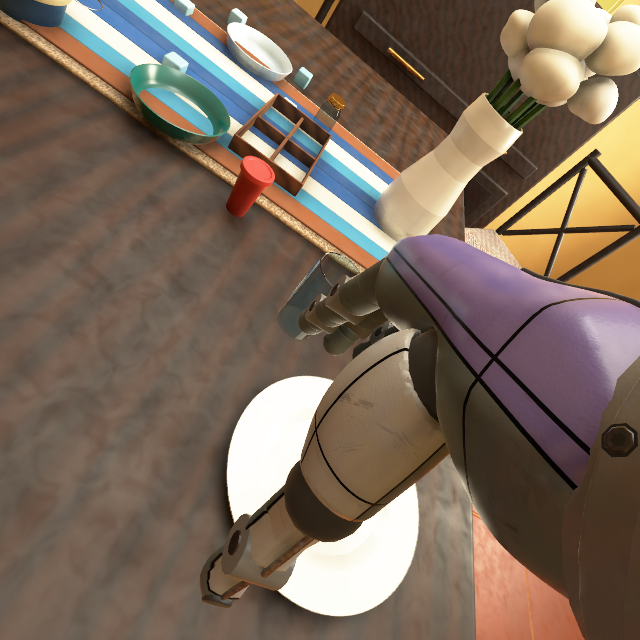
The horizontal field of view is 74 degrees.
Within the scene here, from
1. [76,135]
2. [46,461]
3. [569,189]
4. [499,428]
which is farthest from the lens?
[569,189]

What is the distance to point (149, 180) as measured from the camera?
60.6 cm

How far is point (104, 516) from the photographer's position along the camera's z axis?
0.36 metres

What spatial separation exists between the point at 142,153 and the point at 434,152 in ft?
1.66

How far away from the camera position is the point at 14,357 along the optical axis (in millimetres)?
392

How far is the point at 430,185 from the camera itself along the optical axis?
2.599 feet

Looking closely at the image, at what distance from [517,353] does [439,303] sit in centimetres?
2.8

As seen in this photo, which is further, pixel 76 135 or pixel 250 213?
pixel 250 213

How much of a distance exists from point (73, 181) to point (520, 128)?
69.2cm

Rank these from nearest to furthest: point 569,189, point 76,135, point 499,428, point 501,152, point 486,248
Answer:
point 499,428, point 76,135, point 501,152, point 486,248, point 569,189

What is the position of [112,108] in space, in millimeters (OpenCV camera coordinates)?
(-313, -319, 643)

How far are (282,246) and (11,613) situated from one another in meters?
0.53

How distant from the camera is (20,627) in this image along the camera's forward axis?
0.30m

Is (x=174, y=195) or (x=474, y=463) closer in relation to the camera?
(x=474, y=463)

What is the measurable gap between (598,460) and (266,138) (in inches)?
33.70

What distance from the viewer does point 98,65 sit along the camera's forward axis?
2.144ft

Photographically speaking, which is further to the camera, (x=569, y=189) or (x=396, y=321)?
(x=569, y=189)

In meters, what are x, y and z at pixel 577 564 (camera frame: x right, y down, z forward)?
(0.032, 0.030, 0.053)

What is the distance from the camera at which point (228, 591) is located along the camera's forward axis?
13.1 centimetres

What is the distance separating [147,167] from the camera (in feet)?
2.03

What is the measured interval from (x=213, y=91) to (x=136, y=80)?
17.0cm

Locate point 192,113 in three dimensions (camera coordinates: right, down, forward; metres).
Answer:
(-0.216, -0.350, 0.723)

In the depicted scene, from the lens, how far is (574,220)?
2843 millimetres
